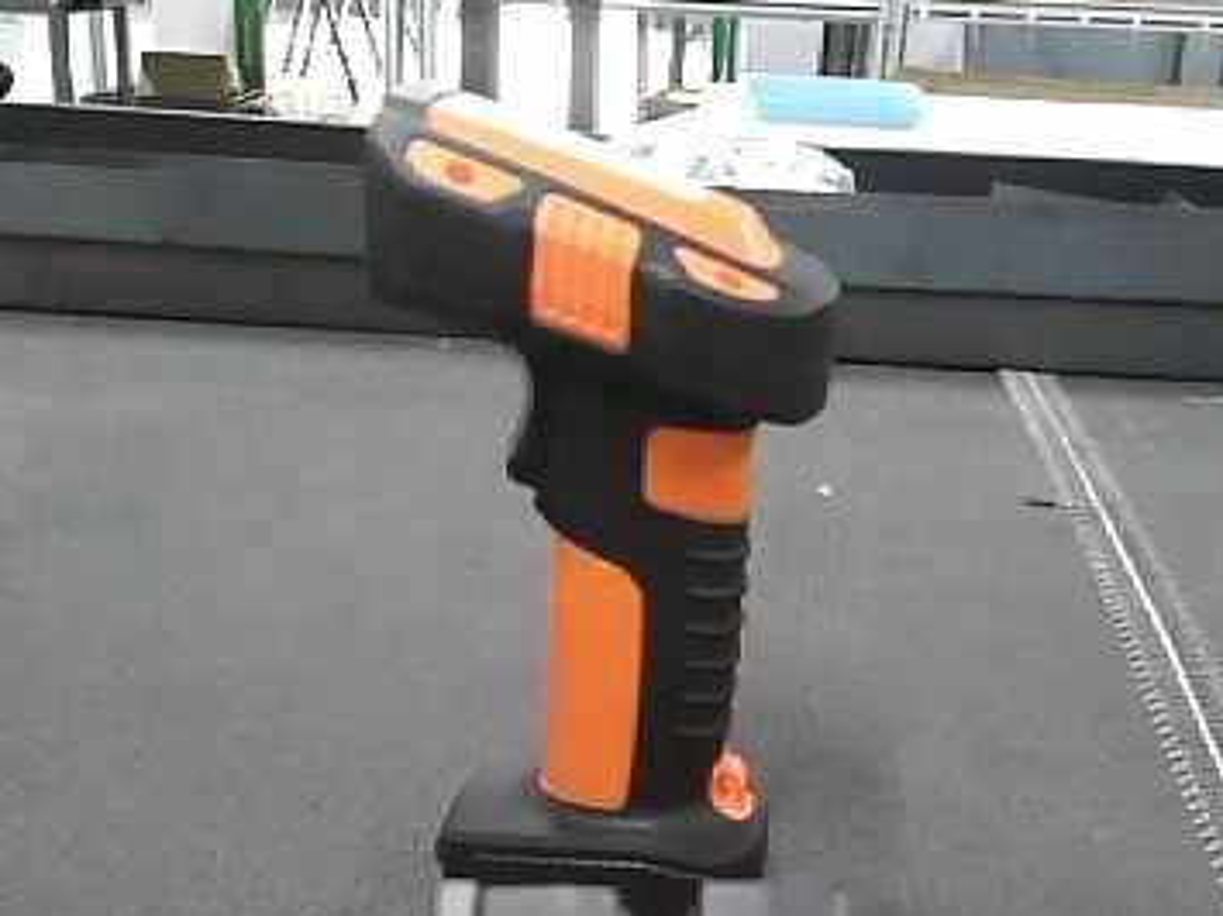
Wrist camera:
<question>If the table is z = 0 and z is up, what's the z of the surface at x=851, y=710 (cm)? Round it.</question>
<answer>About 0 cm</answer>
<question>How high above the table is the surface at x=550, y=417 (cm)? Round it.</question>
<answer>About 12 cm</answer>
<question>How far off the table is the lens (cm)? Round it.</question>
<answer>About 23 cm</answer>
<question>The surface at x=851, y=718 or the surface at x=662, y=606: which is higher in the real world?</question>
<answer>The surface at x=662, y=606</answer>
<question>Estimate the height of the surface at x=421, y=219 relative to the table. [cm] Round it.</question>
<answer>About 17 cm</answer>
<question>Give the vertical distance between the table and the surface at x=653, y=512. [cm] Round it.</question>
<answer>About 10 cm</answer>
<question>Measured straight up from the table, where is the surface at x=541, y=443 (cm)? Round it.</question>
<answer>About 12 cm</answer>
